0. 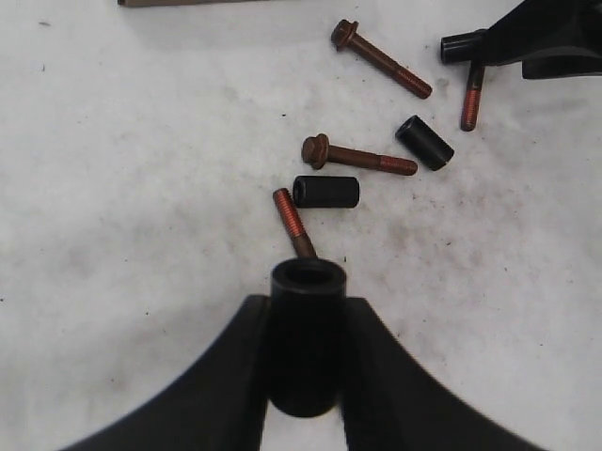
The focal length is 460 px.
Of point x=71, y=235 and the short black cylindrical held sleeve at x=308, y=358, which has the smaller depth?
The short black cylindrical held sleeve at x=308, y=358
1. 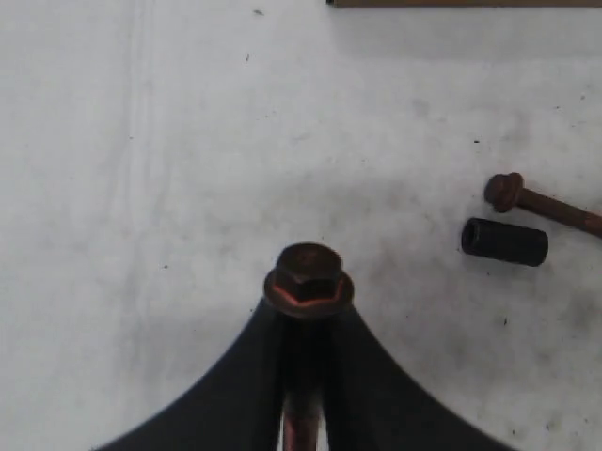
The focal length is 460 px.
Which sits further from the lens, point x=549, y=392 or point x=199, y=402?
Point x=549, y=392
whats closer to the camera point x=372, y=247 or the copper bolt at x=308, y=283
The copper bolt at x=308, y=283
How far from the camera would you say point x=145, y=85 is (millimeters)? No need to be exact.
229 millimetres
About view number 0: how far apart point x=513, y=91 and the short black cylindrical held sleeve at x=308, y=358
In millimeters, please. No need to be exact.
303 millimetres
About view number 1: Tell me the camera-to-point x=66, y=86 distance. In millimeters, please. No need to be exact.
226 millimetres
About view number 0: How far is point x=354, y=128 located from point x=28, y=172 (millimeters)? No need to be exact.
174 millimetres
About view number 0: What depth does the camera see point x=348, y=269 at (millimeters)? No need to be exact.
259 millimetres
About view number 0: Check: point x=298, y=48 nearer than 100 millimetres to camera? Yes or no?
No
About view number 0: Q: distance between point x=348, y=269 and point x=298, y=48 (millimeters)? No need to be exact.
137 millimetres
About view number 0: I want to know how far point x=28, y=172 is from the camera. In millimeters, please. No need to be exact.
214 millimetres
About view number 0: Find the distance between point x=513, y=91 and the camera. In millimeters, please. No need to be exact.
339 millimetres
